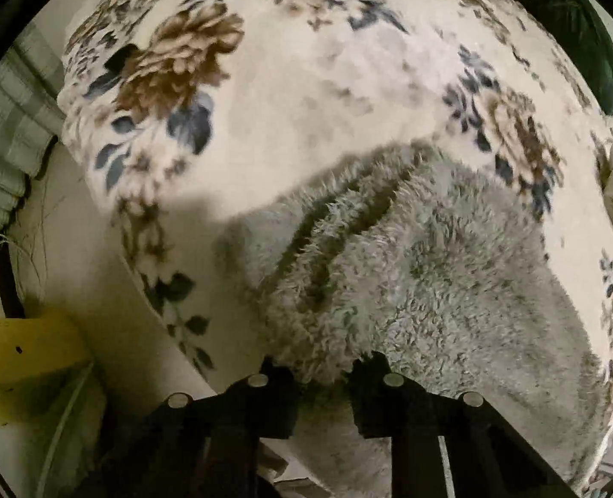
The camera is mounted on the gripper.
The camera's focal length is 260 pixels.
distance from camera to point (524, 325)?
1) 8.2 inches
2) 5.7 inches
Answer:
2
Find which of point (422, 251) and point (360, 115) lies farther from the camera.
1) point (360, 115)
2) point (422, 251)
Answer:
1
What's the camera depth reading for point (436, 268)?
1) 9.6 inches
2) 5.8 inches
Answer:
2
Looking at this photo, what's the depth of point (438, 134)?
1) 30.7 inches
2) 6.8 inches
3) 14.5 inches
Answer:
2
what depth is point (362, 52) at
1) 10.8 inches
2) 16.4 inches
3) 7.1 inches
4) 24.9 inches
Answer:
3
